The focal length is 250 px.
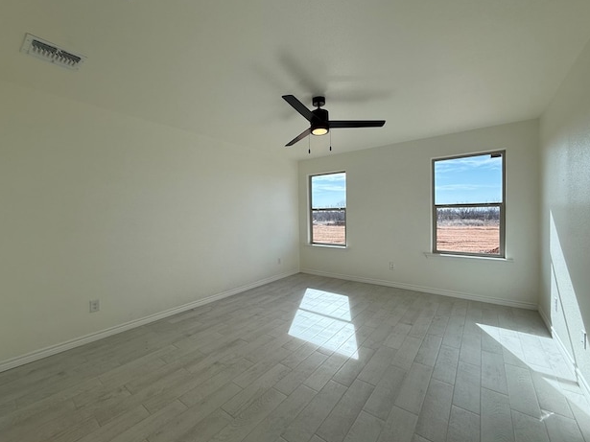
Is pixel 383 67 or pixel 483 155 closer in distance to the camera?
pixel 383 67

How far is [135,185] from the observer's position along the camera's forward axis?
304cm

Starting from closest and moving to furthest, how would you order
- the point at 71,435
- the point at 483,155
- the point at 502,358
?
the point at 71,435 → the point at 502,358 → the point at 483,155

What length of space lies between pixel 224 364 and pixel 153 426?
0.69m

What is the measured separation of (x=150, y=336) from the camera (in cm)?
278

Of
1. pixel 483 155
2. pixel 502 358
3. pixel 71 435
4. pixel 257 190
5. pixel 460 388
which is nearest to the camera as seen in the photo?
pixel 71 435

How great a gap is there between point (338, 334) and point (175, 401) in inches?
63.9

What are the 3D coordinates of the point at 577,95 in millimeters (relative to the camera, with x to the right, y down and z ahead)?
(2266, -1010, 1968)

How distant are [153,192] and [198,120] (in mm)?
1092

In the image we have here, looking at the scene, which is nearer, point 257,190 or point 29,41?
point 29,41

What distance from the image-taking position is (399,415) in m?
1.62

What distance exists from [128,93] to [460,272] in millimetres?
4841

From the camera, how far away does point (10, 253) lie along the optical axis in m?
2.24

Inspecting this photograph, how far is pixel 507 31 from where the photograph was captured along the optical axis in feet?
5.51

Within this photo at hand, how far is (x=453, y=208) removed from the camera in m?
3.87

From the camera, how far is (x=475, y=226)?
12.2 ft

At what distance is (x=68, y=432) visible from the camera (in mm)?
1544

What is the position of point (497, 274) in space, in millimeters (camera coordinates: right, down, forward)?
(2859, 757, 3488)

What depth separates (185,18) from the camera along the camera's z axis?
1555mm

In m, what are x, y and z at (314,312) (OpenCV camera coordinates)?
(0.26, 1.22, 3.32)

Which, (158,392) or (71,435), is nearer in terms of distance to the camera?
(71,435)

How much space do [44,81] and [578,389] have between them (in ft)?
16.6

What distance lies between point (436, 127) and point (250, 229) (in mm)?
3346
